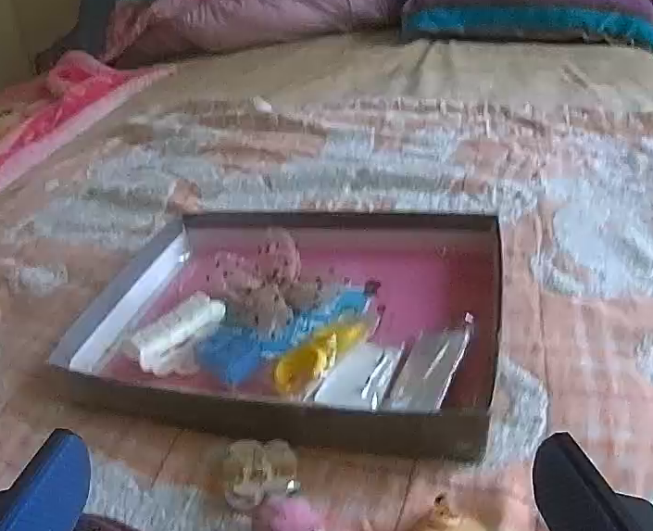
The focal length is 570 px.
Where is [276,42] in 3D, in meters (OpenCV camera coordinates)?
(-0.130, -0.593, 1.428)

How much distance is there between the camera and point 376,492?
301 mm

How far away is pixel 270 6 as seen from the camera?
1.353 m

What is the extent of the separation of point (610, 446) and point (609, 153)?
454 millimetres

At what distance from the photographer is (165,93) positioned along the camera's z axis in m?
1.186

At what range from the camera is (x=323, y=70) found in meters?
1.108

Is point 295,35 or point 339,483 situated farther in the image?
point 295,35

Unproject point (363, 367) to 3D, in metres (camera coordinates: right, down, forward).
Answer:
(0.024, 0.066, 0.367)

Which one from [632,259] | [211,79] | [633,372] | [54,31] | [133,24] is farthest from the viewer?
[54,31]

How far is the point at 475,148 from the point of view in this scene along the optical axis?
2.221ft

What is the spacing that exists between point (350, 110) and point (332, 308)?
1.542 feet

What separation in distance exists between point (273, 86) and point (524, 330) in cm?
82.7

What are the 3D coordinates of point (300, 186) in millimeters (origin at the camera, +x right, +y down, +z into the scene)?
(-29, -89, 637)

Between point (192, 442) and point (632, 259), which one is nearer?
point (192, 442)

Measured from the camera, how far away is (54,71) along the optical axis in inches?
53.62

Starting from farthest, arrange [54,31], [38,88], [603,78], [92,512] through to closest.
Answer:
[54,31] → [38,88] → [603,78] → [92,512]

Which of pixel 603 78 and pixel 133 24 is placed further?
pixel 133 24

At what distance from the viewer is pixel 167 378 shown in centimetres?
40.0

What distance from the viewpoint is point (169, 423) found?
14.07 inches

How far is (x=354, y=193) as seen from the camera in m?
0.613

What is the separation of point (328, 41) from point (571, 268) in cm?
112.5

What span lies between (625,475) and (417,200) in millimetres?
366

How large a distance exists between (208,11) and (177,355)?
122.1 cm
